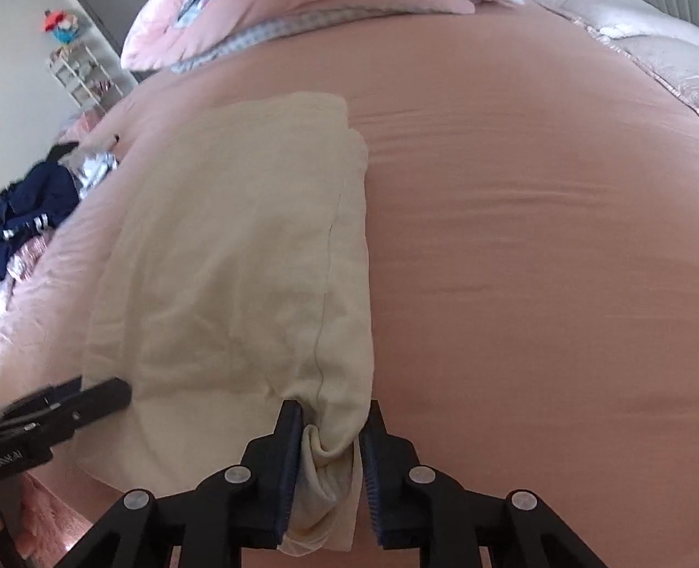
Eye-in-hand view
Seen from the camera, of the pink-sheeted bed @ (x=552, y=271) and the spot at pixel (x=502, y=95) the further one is the spot at pixel (x=502, y=95).
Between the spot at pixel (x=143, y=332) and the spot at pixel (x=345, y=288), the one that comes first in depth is the spot at pixel (x=345, y=288).
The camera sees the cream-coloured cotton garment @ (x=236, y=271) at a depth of 6 in.
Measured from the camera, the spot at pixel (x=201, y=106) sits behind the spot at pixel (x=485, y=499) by 16 in.
